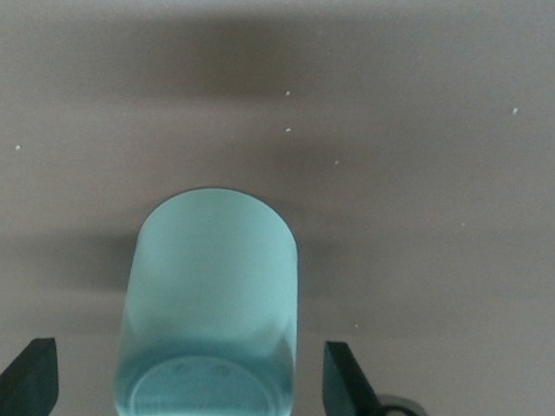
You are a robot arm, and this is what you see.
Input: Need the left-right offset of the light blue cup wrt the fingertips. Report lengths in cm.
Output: Right 0.5 centimetres
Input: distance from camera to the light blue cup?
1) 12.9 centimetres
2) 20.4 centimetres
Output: 1
